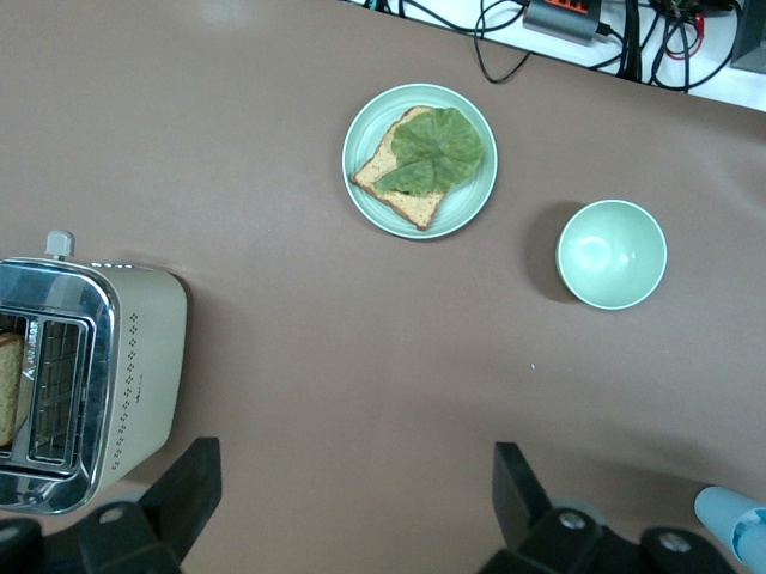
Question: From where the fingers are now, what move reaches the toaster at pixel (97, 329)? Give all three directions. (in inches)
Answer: left 10.7 inches, up 0.0 inches, forward 11.2 inches

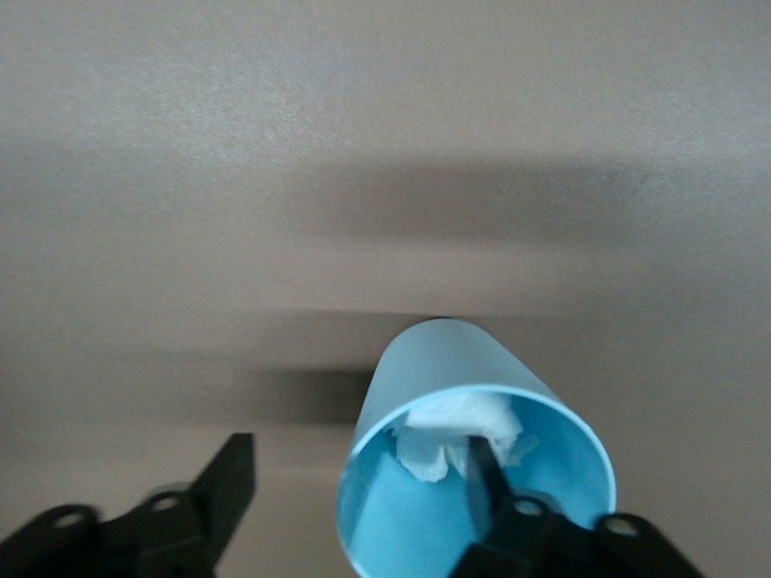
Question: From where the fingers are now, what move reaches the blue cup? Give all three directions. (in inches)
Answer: right 0.6 inches, down 0.6 inches, back 0.4 inches

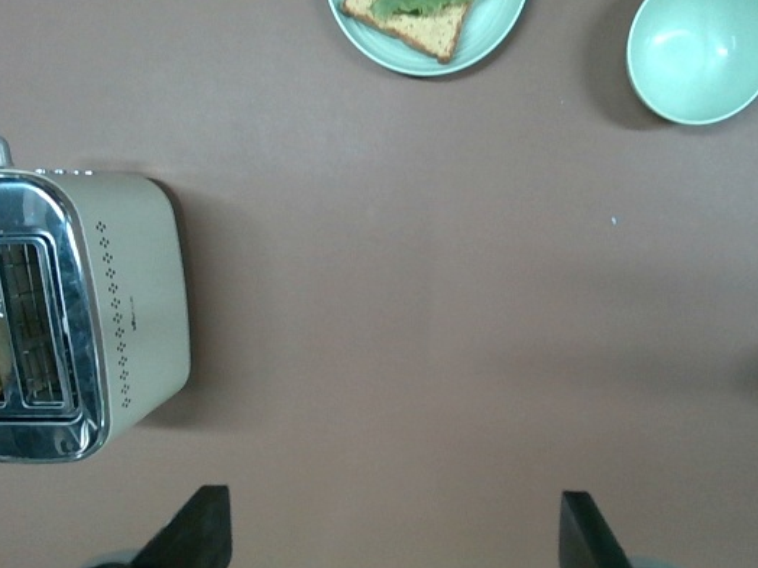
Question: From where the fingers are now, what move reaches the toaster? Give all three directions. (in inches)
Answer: left 10.8 inches, up 3.1 inches, forward 11.3 inches

